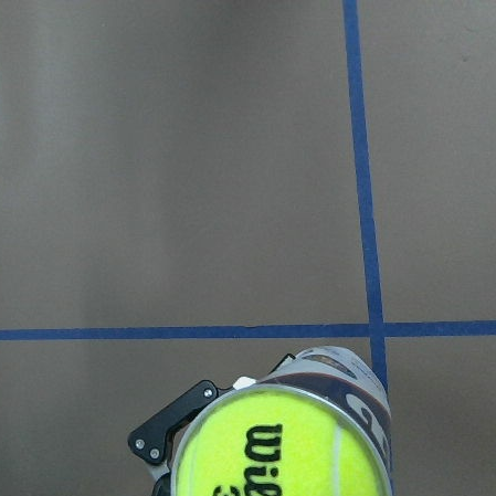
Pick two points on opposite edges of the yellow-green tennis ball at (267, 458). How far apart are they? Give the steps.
True size ~ 4.9 cm
Endpoints: (177, 458), (375, 458)
Size in the image = 375 - 177 = 198 px
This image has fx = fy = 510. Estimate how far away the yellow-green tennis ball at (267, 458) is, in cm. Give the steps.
Depth = focal length * true size / size in the image = 510 * 4.9 / 198 = 12.6 cm
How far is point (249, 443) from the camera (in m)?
0.125
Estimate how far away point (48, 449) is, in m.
0.472
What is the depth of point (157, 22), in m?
0.449
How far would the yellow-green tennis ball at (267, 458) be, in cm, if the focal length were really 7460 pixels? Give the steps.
Depth = focal length * true size / size in the image = 7460 * 4.9 / 198 = 184.6 cm
